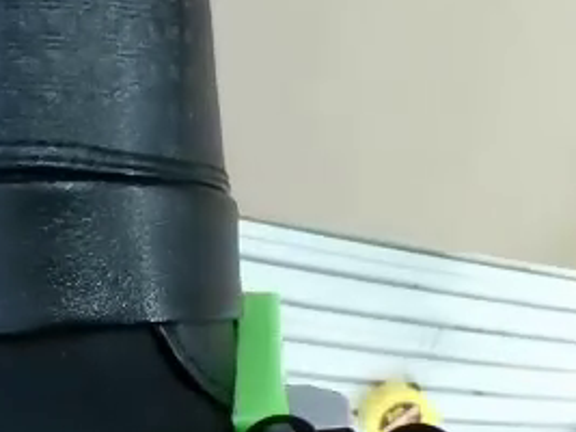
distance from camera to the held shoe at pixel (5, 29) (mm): 96
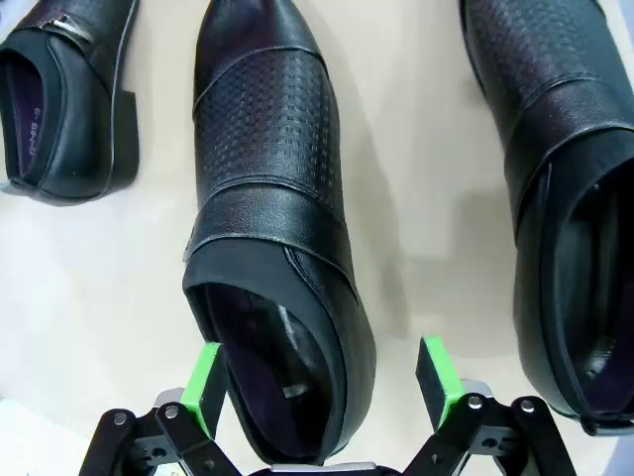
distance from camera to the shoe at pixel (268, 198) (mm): 132
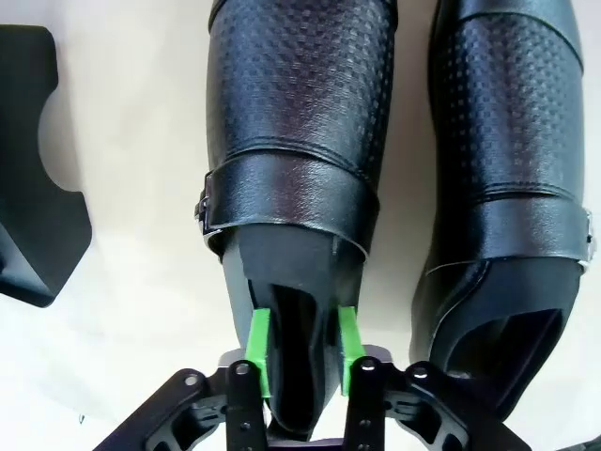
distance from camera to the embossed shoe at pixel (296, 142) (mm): 108
